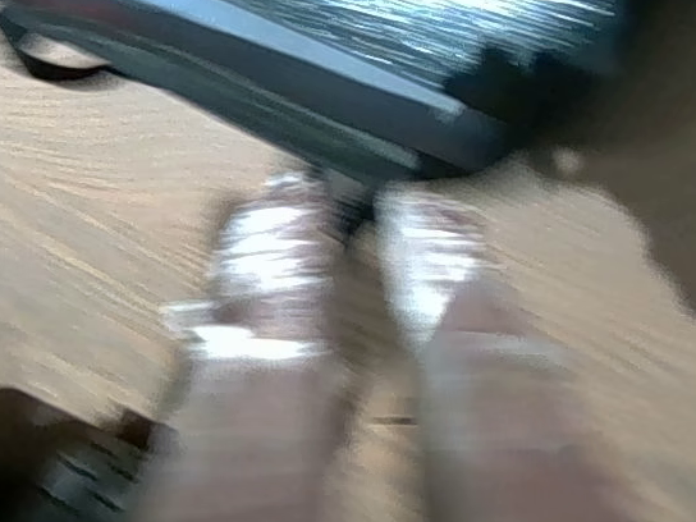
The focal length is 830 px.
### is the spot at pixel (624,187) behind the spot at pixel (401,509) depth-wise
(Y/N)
N

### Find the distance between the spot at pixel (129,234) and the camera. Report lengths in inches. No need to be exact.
About 21 inches.

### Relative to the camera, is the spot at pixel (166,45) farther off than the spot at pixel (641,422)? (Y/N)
N

